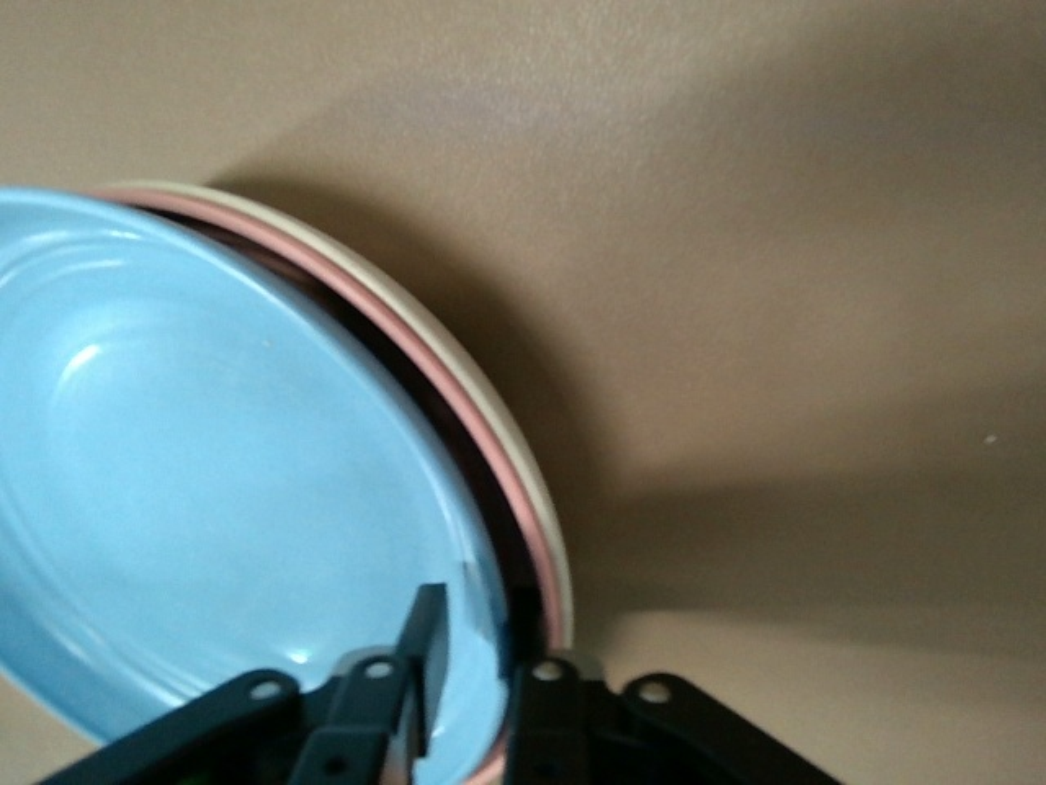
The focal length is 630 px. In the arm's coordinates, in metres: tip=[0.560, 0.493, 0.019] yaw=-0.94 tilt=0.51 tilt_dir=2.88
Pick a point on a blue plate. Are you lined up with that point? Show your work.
Blue plate: pixel (214, 493)
Going straight down, the gripper lands at: (485, 625)
Gap right in the picture ≈ -0.083 m
Gap up in the picture ≈ 0.021 m
Picture right, in the arm's axes = (cos(yaw), sin(yaw)) = (cos(-0.94), sin(-0.94)) = (0.590, -0.808)
Picture up, in the arm's axes = (-sin(yaw), cos(yaw)) = (0.808, 0.590)
Move = gap right × picture right + gap up × picture up = -0.083 × (0.590, -0.808) + 0.021 × (0.808, 0.590) = (-0.032, 0.079) m
Target = tip + move = (0.560, 0.493) + (-0.032, 0.079) = (0.528, 0.572) m
Distance to move = √((-0.032)² + 0.079²) = 0.085 m
Lined up (within 0.02 m)? 0.085 ≥ 0.02, so no
